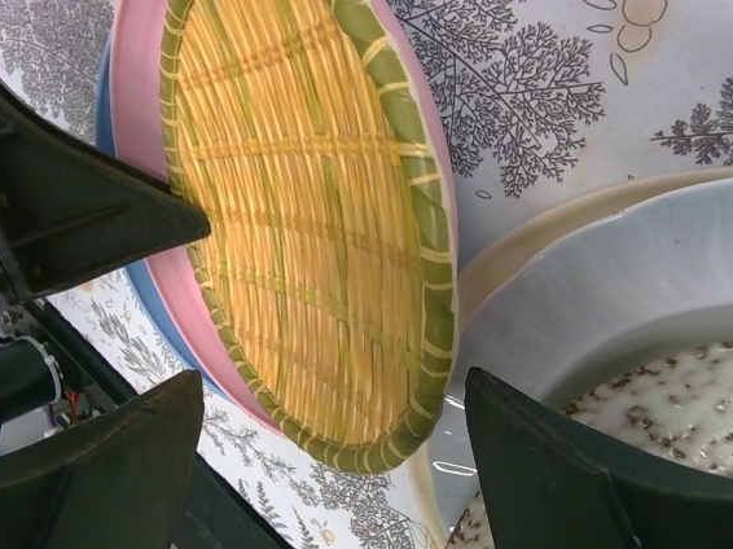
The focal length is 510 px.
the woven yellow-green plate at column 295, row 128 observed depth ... 16.8cm.
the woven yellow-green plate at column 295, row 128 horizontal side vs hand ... Left.
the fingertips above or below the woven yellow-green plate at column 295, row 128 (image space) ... Below.
